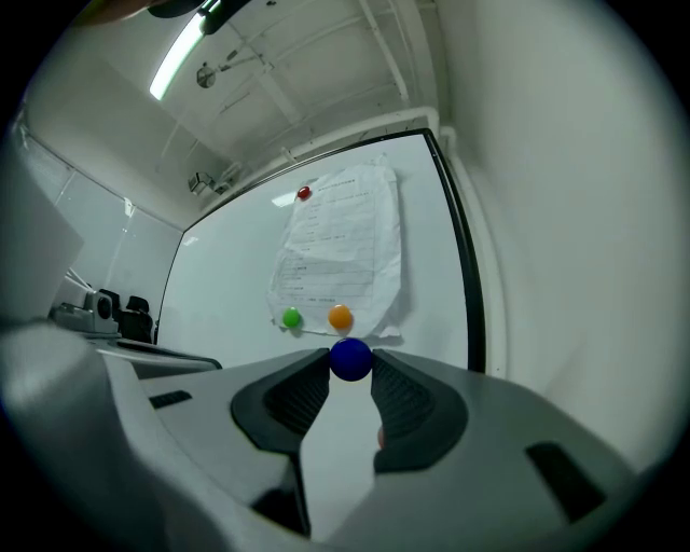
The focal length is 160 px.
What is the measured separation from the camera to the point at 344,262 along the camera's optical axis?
0.226 meters

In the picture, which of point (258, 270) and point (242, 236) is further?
point (242, 236)

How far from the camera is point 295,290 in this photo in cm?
24.1

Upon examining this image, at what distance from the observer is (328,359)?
9.9 cm

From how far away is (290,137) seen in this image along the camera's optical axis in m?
1.803

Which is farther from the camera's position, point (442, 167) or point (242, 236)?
point (242, 236)

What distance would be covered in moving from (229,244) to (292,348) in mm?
341

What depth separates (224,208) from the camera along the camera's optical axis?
1.580 ft

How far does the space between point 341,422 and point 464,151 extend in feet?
6.174

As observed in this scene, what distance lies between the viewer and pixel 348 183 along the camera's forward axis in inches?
10.74

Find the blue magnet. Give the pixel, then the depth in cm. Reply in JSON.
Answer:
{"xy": [350, 359], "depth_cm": 10.0}

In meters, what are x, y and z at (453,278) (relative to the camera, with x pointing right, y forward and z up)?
(0.121, 0.168, -0.007)

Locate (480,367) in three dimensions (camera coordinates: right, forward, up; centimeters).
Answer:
(13.9, 12.9, -9.9)

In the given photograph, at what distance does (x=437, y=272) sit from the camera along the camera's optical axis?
17.7 centimetres

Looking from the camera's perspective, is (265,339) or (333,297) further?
(265,339)

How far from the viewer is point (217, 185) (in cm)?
196.5

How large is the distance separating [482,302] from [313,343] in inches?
8.37

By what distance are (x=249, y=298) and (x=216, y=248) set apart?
0.879 feet
